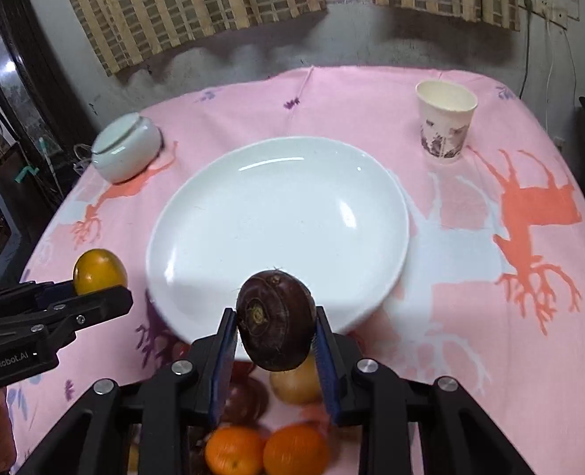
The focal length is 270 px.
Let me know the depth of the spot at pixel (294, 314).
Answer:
Estimated at 109 mm.
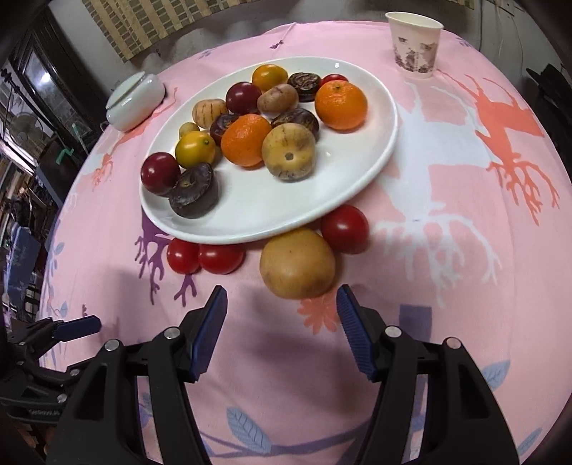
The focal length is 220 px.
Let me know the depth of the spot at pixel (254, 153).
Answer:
Estimated at 160 mm.
